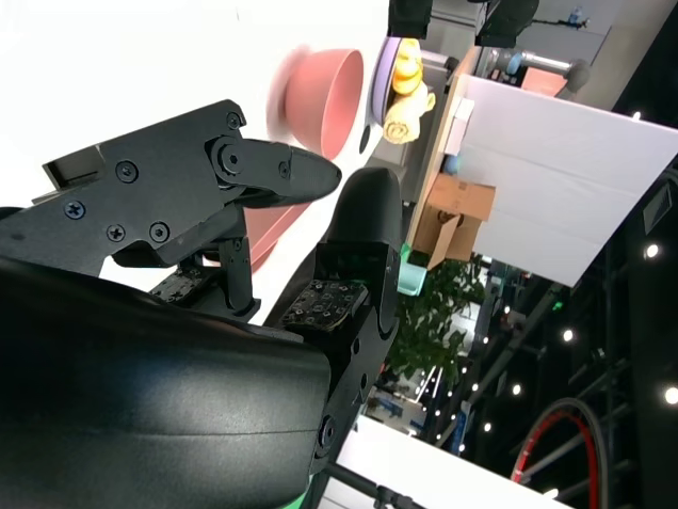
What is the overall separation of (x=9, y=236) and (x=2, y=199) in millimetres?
181

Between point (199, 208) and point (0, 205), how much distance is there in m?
0.173

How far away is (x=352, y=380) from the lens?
0.111 meters

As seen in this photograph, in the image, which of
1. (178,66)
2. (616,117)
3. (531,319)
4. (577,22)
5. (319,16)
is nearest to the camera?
(178,66)

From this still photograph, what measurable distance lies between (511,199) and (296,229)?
1553mm

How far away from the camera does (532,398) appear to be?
4.544 metres

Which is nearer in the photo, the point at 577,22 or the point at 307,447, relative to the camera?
the point at 307,447

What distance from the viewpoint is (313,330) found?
0.114 m

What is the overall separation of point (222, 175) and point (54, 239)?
3.7 centimetres

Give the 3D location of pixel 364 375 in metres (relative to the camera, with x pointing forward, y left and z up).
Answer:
(0.118, -0.007, -0.034)

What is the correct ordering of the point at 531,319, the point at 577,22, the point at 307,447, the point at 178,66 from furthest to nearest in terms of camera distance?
the point at 531,319 > the point at 577,22 > the point at 178,66 > the point at 307,447

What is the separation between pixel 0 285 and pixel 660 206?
3.819 metres

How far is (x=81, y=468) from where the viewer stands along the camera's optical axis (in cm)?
5.1

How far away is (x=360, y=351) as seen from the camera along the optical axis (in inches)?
4.55

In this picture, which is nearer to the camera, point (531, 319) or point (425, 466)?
point (425, 466)

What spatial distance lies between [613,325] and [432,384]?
1.872 m

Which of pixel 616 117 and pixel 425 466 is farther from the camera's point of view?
pixel 425 466

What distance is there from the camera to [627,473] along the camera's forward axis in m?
2.809

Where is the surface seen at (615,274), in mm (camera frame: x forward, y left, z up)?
(3458, -2302, -168)

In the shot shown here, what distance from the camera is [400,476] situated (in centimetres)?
283.7

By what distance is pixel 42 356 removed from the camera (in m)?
0.049

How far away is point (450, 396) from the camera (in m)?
4.533

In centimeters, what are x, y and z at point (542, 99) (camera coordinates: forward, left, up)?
(160.6, -78.1, 59.5)
